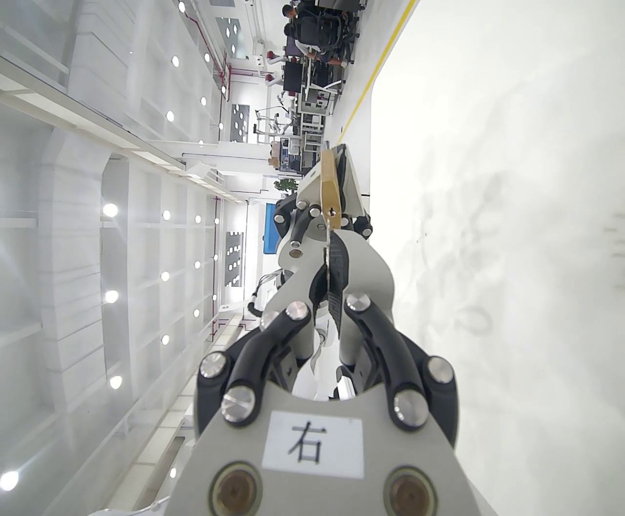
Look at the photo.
distance from camera to the key at 328,266?
A: 10 in
B: 5 in
C: 2 in
D: 22 in
B
Is the spot at pixel 514,313 less than 4.5 in from the camera?
A: No
B: Yes
A
what's the real distance the spot at pixel 569,181 to the key at 328,266
A: 6 in
B: 12 in
A
Depth difference? the spot at pixel 109,128 vs. the spot at pixel 538,440.
A: 95 in
B: 144 in
A
Need to know if the spot at pixel 569,181 is further from the camera than the spot at pixel 370,295.
A: No
B: Yes
B
How far is the spot at pixel 538,440 to the spot at pixel 370,295?
A: 12 in
B: 19 in
C: 7 in
C
